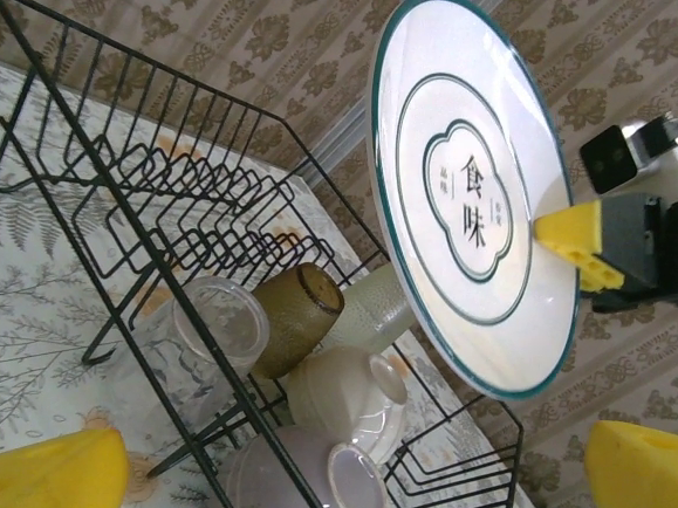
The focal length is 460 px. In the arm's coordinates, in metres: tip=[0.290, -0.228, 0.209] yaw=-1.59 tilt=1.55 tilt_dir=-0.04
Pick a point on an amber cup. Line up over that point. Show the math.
Amber cup: at (294, 315)
Going straight down, the gripper lands: below the picture
Offset right in the picture: about 0.043 m
Offset up in the picture: about 0.220 m
Picture right, in the arm's axes = (cos(yaw), sin(yaw)) = (cos(-1.59), sin(-1.59)) = (-0.019, -1.000)
Picture up, in the arm's axes = (-sin(yaw), cos(yaw)) = (1.000, -0.019)
Move = offset right * picture right + offset up * picture up = 0.043 * (-0.019, -1.000) + 0.220 * (1.000, -0.019) = (0.219, -0.047) m
Goal = tip + move = (0.290, -0.228) + (0.219, -0.047) = (0.509, -0.275) m
Length of the move = sqrt(0.219^2 + (-0.047)^2) = 0.224 m
Lined up already (within 0.02 m)? 0.224 >= 0.02, so no
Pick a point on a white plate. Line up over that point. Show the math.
White plate: at (470, 198)
Going straight down, the gripper lands: below the picture
Offset right in the picture: about 0.045 m
Offset up in the picture: about 0.165 m
Picture right, in the arm's axes = (cos(yaw), sin(yaw)) = (cos(-1.59), sin(-1.59)) = (-0.019, -1.000)
Picture up, in the arm's axes = (-sin(yaw), cos(yaw)) = (1.000, -0.019)
Move = offset right * picture right + offset up * picture up = 0.045 * (-0.019, -1.000) + 0.165 * (1.000, -0.019) = (0.164, -0.048) m
Goal = tip + move = (0.290, -0.228) + (0.164, -0.048) = (0.454, -0.276) m
Length of the move = sqrt(0.164^2 + (-0.048)^2) = 0.171 m
Lined up already (within 0.02 m)? 0.171 >= 0.02, so no
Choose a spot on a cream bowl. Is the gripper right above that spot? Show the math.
Cream bowl: at (341, 391)
Going straight down, the gripper lands: below the picture
Offset right in the picture: about 0.108 m
Offset up in the picture: about 0.204 m
Picture right, in the arm's axes = (cos(yaw), sin(yaw)) = (cos(-1.59), sin(-1.59)) = (-0.019, -1.000)
Picture up, in the arm's axes = (-sin(yaw), cos(yaw)) = (1.000, -0.019)
Move = offset right * picture right + offset up * picture up = 0.108 * (-0.019, -1.000) + 0.204 * (1.000, -0.019) = (0.202, -0.112) m
Goal = tip + move = (0.290, -0.228) + (0.202, -0.112) = (0.492, -0.340) m
Length of the move = sqrt(0.202^2 + (-0.112)^2) = 0.231 m
Lined up (within 0.02 m)? 0.231 >= 0.02, so no
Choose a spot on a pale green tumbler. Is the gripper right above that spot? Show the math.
Pale green tumbler: at (375, 308)
Going straight down, the gripper lands: below the picture
Offset right in the picture: about 0.126 m
Offset up in the picture: about 0.315 m
Picture right, in the arm's axes = (cos(yaw), sin(yaw)) = (cos(-1.59), sin(-1.59)) = (-0.019, -1.000)
Picture up, in the arm's axes = (-sin(yaw), cos(yaw)) = (1.000, -0.019)
Move = offset right * picture right + offset up * picture up = 0.126 * (-0.019, -1.000) + 0.315 * (1.000, -0.019) = (0.313, -0.132) m
Goal = tip + move = (0.290, -0.228) + (0.313, -0.132) = (0.603, -0.360) m
Length of the move = sqrt(0.313^2 + (-0.132)^2) = 0.340 m
Lined up (within 0.02 m)? 0.340 >= 0.02, so no
